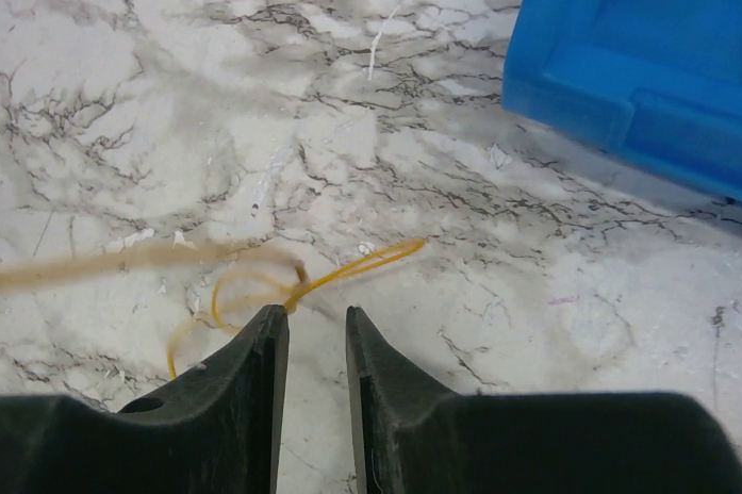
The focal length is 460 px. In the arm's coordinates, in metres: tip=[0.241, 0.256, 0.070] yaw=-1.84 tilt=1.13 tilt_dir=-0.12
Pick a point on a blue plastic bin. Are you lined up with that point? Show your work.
Blue plastic bin: at (631, 71)
Spot straight below the gripper: (361, 330)
Offset right in the image ≈ 0.100 m
Offset up in the image ≈ 0.067 m
Image right, in the arm's axes = (cos(yaw), sin(yaw)) = (cos(-1.84), sin(-1.84)) = (-0.266, -0.964)
Image up, in the arm's axes = (-sin(yaw), cos(yaw)) = (0.964, -0.266)
Move = offset right × image right + offset up × image up = 0.100 × (-0.266, -0.964) + 0.067 × (0.964, -0.266) = (0.038, -0.114) m
New position = tip + move = (0.241, 0.256) + (0.038, -0.114) = (0.279, 0.142) m
Distance to move = √(0.038² + (-0.114)²) = 0.120 m
Lined up (within 0.02 m)? 0.120 ≥ 0.02, so no
